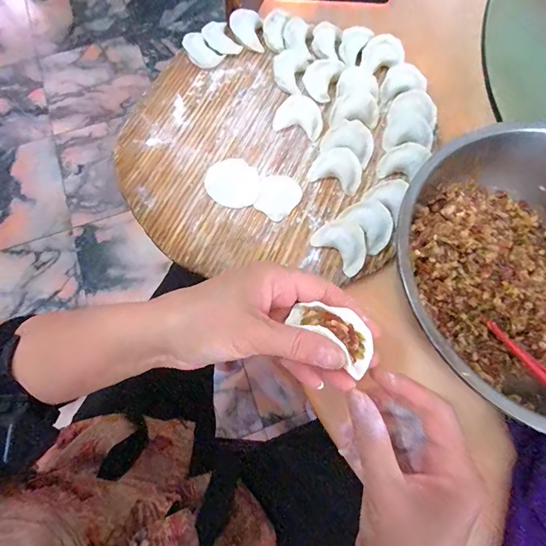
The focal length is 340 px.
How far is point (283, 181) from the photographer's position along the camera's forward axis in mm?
382

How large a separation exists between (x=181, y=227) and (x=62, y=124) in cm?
127.4

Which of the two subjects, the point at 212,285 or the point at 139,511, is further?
the point at 139,511

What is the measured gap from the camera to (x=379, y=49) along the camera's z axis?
41.5 cm

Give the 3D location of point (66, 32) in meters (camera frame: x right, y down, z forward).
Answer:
(-0.851, -0.992, 1.424)

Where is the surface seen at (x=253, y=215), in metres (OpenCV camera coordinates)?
(-0.021, -0.062, 0.367)

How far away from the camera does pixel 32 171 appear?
1246 mm

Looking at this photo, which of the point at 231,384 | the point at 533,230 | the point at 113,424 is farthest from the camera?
the point at 231,384

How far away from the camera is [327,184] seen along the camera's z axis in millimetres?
379

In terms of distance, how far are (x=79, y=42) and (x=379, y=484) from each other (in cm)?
180.6

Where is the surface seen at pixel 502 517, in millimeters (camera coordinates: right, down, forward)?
(195, 208, 294)

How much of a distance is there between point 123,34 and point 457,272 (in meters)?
1.702

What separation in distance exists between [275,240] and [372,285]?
113 mm

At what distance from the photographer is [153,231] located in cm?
35.8

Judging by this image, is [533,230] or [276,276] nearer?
[276,276]

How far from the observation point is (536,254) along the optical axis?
334 millimetres

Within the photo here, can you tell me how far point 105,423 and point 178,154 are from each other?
1.101ft

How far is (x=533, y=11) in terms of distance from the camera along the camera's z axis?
0.456 m

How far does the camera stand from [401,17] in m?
0.485

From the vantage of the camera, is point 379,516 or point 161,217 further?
point 161,217

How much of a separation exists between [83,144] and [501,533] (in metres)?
1.485

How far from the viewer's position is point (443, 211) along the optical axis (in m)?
0.328

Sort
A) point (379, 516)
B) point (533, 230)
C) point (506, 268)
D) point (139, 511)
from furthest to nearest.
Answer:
1. point (533, 230)
2. point (506, 268)
3. point (139, 511)
4. point (379, 516)
